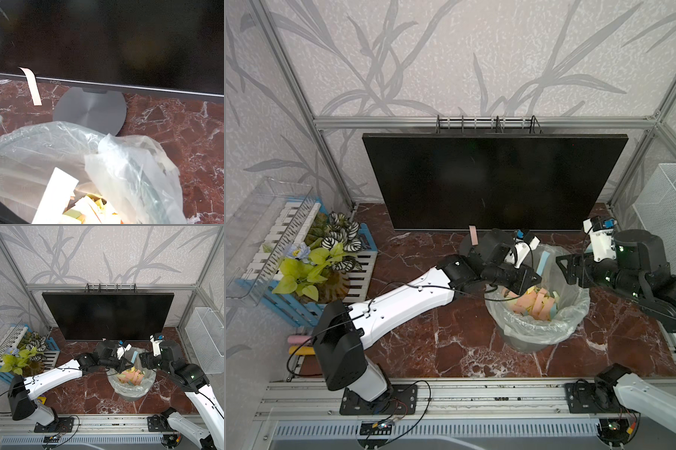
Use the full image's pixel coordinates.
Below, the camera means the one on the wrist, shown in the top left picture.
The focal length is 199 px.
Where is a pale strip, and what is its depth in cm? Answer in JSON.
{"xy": [53, 204], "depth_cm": 15.9}
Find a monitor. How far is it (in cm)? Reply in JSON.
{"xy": [100, 17], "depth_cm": 21.9}
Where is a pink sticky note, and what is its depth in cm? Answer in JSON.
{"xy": [32, 89], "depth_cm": 37.6}
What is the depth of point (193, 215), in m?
0.379
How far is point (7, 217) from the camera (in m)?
0.159
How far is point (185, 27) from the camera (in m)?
0.200
